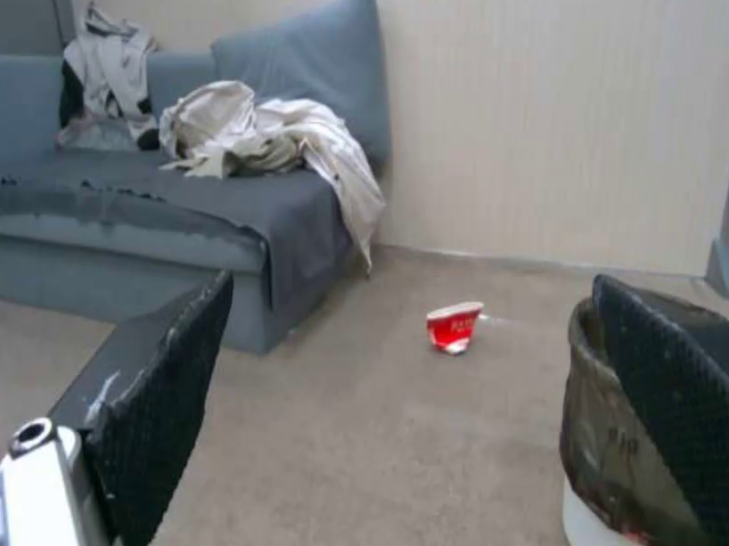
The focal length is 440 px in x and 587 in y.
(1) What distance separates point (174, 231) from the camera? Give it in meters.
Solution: 1.002 meters.
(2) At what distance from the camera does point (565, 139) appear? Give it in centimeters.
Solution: 141.9 centimeters.
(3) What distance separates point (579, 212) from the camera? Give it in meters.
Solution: 1.457 meters.
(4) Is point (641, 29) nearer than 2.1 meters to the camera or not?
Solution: Yes.
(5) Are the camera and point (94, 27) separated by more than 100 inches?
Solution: No.
